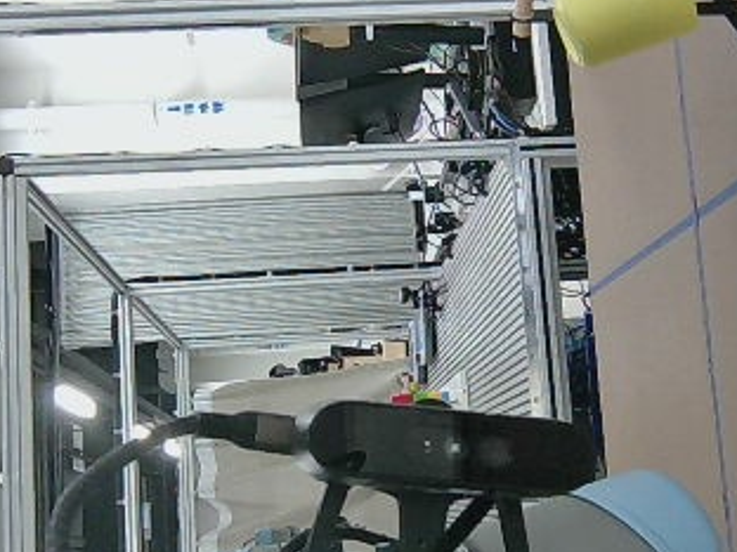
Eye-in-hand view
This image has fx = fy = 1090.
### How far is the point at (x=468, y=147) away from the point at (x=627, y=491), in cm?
As the crow flies, the point at (x=468, y=147) to the point at (x=627, y=491) is 166.1 cm.

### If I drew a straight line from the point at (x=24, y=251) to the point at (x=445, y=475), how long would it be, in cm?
From the point at (x=24, y=251) to the point at (x=445, y=475) it is 178.3 cm.

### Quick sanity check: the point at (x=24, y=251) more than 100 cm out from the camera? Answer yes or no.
yes

